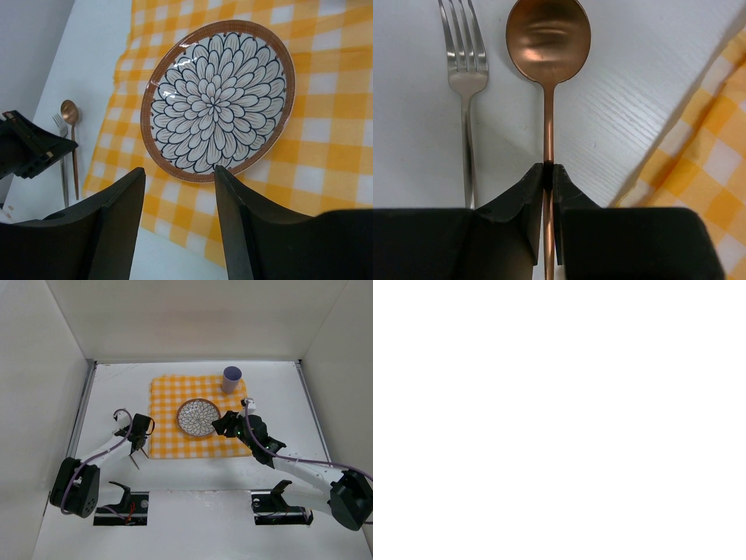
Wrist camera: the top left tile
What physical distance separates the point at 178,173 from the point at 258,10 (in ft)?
0.768

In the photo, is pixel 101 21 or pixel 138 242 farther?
pixel 101 21

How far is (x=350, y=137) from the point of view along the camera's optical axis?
0.213 m

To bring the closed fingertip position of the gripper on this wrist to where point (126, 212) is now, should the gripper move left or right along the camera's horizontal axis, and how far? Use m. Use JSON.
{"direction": "left", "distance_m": 0.022}

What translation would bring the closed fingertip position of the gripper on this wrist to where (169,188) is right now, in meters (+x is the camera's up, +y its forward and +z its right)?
(-0.044, 0.160, -0.019)

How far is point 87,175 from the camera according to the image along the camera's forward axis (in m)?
0.401

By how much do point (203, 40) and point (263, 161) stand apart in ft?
0.591

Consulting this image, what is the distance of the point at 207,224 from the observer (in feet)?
0.878

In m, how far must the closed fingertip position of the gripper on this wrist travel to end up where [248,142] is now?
0.133

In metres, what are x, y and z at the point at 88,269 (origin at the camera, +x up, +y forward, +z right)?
(-0.037, 0.067, -0.029)

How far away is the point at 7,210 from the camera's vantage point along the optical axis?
567 millimetres

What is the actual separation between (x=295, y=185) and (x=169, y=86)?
21.3 cm

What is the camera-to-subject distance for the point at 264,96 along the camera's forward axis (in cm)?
26.4

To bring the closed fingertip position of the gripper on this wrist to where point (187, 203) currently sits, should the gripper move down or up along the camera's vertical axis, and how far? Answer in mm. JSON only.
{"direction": "down", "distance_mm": 58}

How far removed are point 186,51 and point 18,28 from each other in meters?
0.569

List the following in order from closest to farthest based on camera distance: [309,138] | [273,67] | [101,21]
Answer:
[309,138] < [273,67] < [101,21]

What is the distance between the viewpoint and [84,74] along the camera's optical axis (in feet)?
1.701

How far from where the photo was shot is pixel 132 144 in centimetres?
36.3

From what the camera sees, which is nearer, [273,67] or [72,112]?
[273,67]

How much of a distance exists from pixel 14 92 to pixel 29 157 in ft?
1.322

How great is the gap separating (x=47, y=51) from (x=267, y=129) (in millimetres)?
710

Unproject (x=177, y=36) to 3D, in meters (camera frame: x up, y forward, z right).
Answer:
(0.168, 0.370, -0.016)

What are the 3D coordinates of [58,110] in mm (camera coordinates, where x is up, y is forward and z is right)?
(74, 545, -309)

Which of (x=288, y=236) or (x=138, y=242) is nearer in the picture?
(x=288, y=236)

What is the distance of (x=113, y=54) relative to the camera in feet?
1.556

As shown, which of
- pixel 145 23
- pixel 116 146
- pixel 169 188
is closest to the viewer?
pixel 169 188

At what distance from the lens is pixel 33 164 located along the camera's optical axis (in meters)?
0.350
